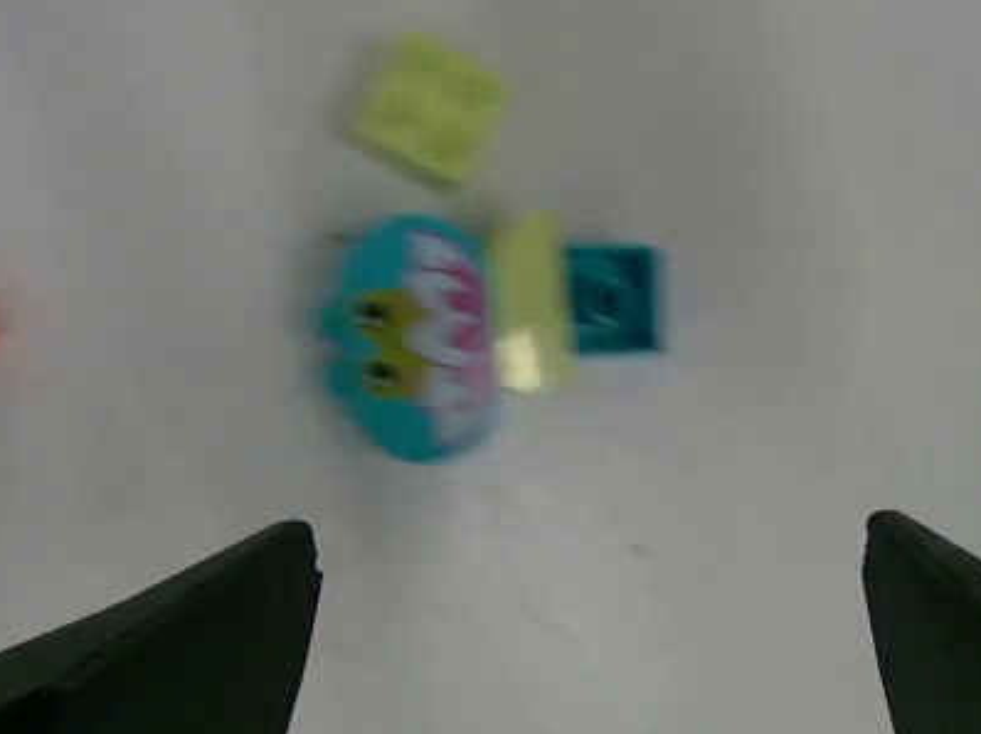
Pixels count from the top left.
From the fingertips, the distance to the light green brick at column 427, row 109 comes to 15.6 cm.
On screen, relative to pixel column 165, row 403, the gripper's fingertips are lower.
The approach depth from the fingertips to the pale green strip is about 10.7 cm.
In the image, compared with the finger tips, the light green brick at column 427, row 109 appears higher.
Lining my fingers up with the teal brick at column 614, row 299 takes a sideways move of 0.3 cm right.
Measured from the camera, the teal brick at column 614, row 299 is 28.1 cm away.
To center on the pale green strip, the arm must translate left.
